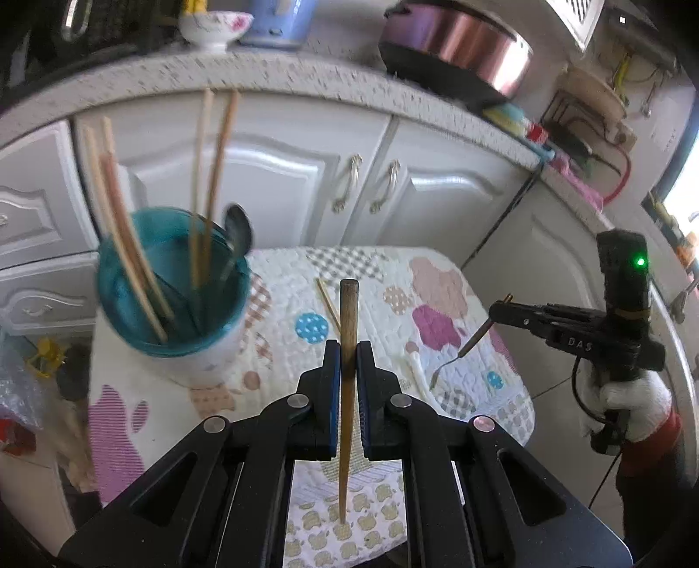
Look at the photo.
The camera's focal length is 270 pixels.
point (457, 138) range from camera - 0.38 m
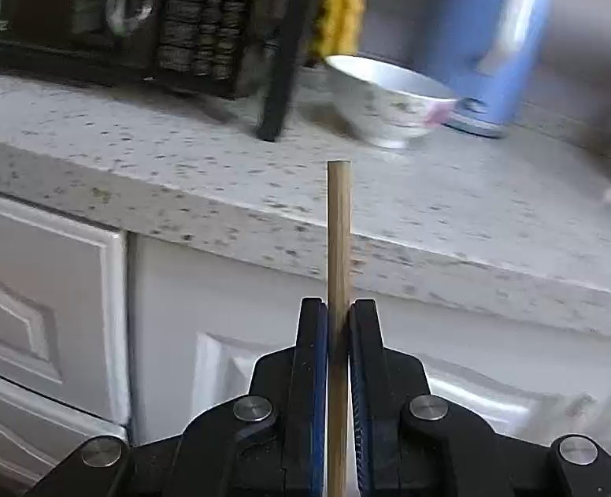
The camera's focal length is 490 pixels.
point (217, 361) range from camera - 0.39 m
